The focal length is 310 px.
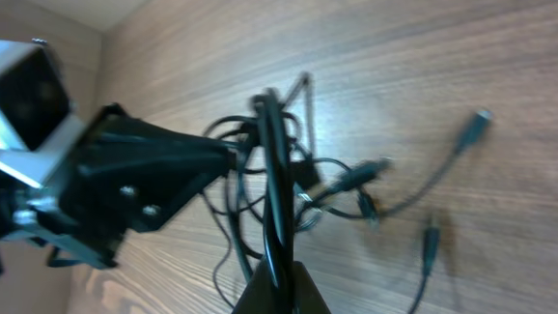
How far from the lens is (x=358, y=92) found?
12.57 inches

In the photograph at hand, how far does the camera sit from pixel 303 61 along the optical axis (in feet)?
1.22

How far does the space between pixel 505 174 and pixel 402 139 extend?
8.4 cm

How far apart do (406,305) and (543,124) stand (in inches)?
6.88

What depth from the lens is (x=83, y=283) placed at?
730 mm

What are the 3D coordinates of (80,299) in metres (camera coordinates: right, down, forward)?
(-0.466, 0.335, 0.731)

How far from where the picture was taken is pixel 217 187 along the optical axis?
446 mm

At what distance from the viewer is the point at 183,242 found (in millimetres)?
485

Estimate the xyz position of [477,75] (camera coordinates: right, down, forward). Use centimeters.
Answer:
(16.0, -6.6, 24.9)

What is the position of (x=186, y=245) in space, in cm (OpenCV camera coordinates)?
(-14.1, 13.6, 47.8)

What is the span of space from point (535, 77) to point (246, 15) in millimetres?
360

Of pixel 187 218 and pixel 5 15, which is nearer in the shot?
pixel 187 218

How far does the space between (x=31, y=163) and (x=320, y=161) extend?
24.5cm

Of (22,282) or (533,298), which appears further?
(22,282)

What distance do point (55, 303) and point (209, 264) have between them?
1.959ft

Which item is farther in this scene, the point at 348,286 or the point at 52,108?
the point at 348,286

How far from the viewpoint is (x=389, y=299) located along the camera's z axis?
10.67 inches

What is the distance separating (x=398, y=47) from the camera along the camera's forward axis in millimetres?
297

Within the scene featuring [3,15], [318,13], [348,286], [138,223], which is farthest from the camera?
[3,15]

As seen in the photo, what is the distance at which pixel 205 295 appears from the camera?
17.17 inches

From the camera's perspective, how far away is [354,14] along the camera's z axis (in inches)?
13.16

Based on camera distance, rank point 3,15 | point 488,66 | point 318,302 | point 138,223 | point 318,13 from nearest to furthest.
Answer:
point 318,302
point 138,223
point 488,66
point 318,13
point 3,15

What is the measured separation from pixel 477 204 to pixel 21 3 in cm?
97.2
